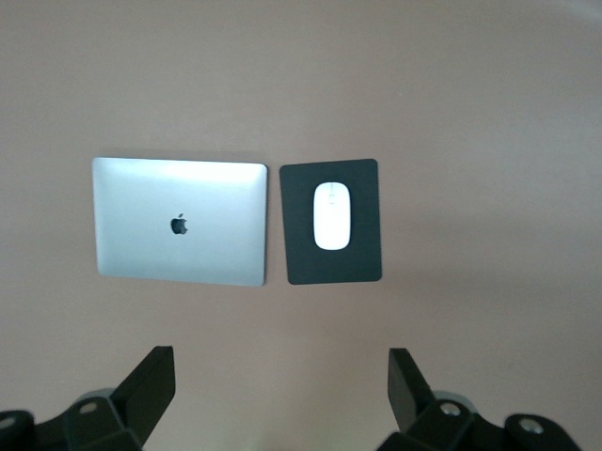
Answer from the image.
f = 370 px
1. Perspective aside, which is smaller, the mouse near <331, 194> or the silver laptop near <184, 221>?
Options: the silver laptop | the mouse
the mouse
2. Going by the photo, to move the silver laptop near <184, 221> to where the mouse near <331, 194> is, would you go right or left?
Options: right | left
right
